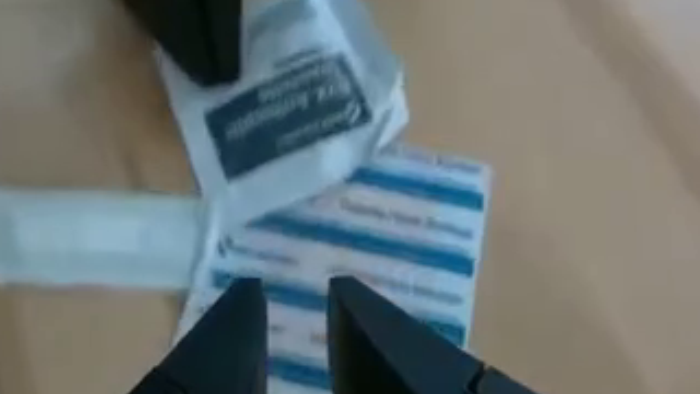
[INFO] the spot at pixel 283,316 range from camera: 15 centimeters
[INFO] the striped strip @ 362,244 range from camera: 16 centimeters
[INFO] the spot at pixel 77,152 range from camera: 16 centimeters
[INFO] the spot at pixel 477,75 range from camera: 18 centimeters
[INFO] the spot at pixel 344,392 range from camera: 9 centimeters
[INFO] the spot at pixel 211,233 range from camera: 16 centimeters
